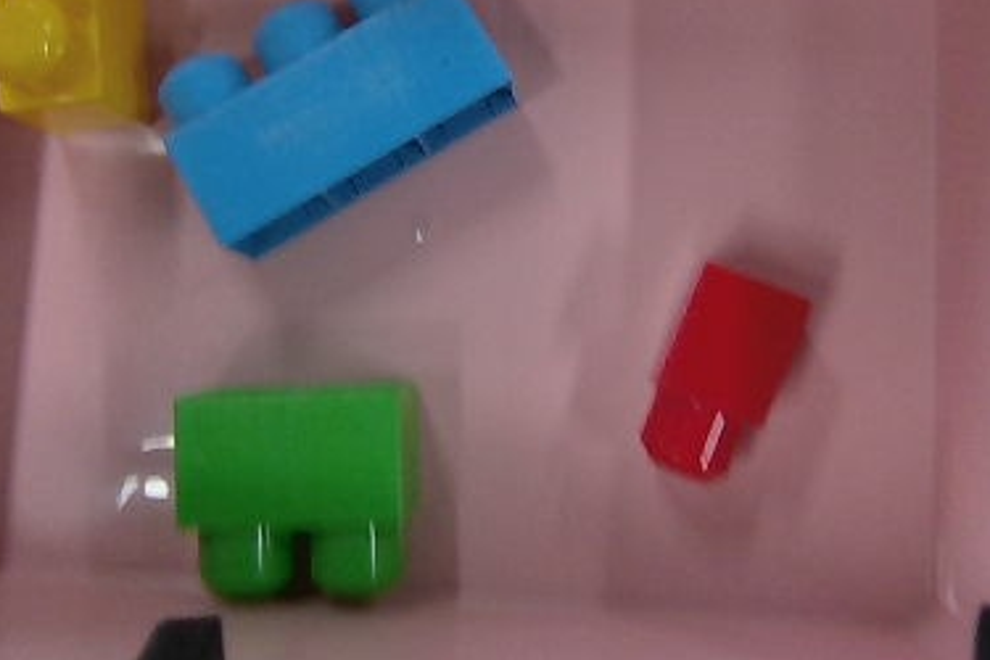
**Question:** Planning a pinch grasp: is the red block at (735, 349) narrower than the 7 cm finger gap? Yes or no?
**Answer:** yes

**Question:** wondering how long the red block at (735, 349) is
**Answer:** 6.1 cm

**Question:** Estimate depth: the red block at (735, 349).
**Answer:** 37.0 cm

